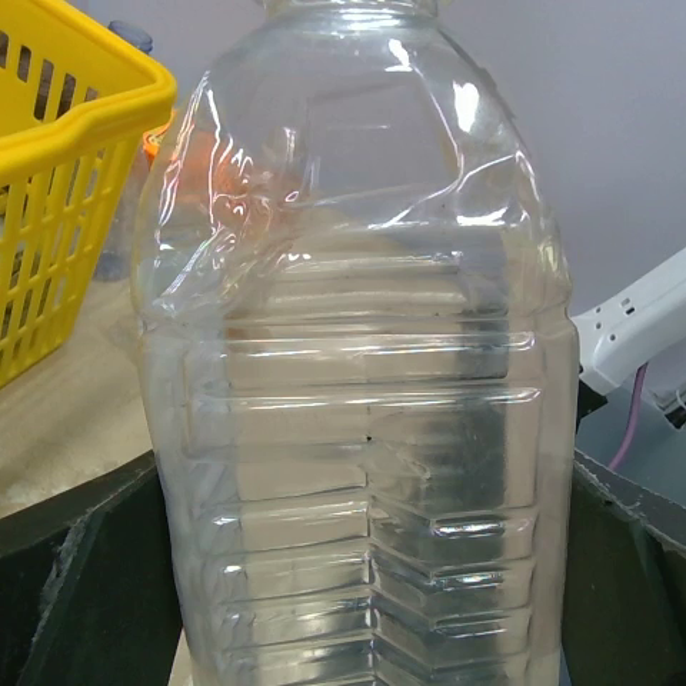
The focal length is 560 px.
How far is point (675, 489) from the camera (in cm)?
70.2
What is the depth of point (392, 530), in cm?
9.6
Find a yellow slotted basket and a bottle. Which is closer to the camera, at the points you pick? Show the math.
Yellow slotted basket: at (53, 100), depth ≈ 34.7 cm
Bottle: at (360, 349), depth ≈ 9.2 cm
Depths: 9.2 < 34.7
Answer: bottle
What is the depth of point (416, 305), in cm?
9.2
